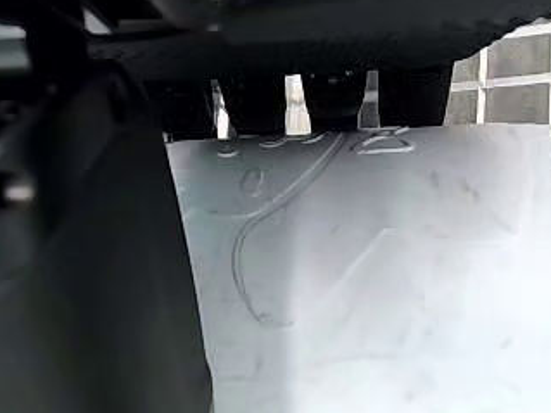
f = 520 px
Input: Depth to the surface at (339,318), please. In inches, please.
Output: Approximately 3.0 inches.
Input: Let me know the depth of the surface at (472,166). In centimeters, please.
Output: Approximately 8.1 centimeters.
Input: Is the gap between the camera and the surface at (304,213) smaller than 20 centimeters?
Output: Yes.
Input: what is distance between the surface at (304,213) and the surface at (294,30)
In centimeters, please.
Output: Approximately 3.1 centimeters.
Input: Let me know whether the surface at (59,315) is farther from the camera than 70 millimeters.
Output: No.
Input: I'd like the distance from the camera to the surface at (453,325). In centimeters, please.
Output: Approximately 7.4 centimeters.
